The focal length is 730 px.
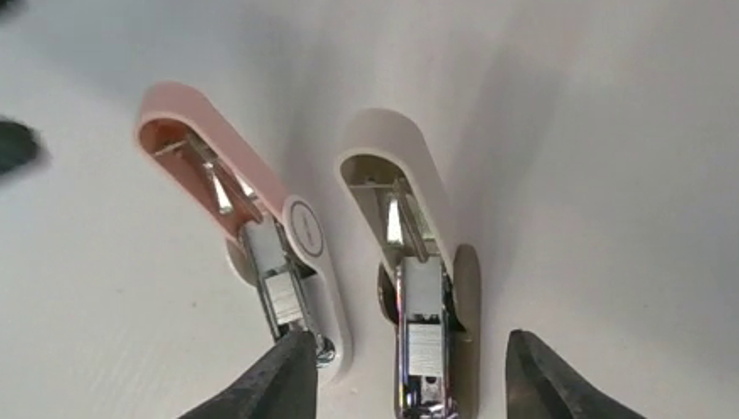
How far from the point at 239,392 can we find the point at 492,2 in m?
0.19

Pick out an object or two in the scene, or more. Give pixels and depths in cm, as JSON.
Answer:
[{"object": "taupe stapler", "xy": [418, 298], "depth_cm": 22.8}]

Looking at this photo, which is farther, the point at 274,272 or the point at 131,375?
the point at 131,375

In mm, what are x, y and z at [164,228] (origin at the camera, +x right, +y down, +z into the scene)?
(-81, 8, 297)

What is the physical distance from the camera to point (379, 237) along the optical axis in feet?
0.72

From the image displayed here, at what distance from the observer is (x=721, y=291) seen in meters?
0.21

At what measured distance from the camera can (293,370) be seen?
0.383 ft

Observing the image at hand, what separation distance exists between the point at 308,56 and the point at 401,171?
107 mm

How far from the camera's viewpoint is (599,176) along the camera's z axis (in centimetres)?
23.0

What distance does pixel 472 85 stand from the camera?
253 mm

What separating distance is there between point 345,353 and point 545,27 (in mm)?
130

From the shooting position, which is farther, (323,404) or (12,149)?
(323,404)

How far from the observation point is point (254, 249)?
257 millimetres

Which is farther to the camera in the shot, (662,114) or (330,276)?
(330,276)

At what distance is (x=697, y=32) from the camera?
225 mm

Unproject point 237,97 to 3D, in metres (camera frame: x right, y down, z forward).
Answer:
(-0.051, -0.044, 0.292)

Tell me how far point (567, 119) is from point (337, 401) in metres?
0.12

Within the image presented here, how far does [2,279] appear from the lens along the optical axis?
1.078 feet
